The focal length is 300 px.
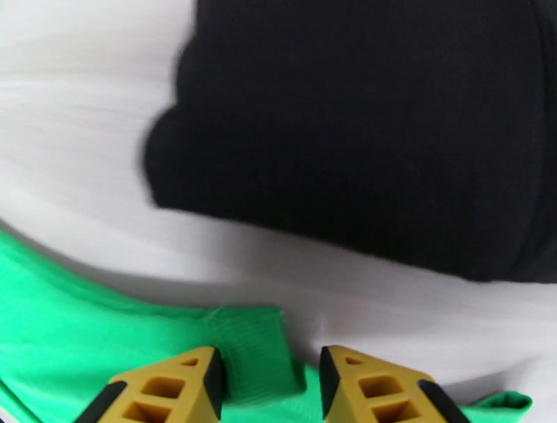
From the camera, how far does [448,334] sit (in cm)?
9.6

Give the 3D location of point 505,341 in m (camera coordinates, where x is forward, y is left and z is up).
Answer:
(0.096, -0.113, -0.062)

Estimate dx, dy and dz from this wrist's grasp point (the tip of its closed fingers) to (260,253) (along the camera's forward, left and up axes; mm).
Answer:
(4, 7, 37)

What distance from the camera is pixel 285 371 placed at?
3.46 inches

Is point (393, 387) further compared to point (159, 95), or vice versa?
point (159, 95)

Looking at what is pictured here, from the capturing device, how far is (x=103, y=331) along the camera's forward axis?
0.335 feet

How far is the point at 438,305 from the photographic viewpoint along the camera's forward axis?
0.094m

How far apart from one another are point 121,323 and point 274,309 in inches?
2.48

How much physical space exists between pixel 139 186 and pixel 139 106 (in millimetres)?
28

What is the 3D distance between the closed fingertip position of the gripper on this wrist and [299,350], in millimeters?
13

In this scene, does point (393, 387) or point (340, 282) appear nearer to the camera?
point (393, 387)

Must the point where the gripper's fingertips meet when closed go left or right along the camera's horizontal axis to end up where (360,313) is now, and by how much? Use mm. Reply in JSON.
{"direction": "right", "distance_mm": 28}

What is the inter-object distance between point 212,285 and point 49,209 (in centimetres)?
8.1

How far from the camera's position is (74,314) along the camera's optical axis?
101 mm

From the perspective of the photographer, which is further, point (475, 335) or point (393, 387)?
point (475, 335)

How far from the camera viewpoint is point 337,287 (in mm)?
95

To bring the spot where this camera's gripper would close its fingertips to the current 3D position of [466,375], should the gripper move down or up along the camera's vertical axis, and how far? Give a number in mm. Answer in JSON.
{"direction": "down", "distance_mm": 30}

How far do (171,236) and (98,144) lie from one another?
0.147 ft

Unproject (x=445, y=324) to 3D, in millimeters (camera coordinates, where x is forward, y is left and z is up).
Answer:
(95, -68, -44)

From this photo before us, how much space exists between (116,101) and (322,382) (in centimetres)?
12.1

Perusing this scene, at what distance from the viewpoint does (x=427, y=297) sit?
9.3 centimetres

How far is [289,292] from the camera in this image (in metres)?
0.096

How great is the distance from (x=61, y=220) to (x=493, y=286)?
182mm

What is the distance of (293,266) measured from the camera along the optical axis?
0.094m

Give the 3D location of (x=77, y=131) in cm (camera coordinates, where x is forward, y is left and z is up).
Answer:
(9.0, 7.7, 3.3)
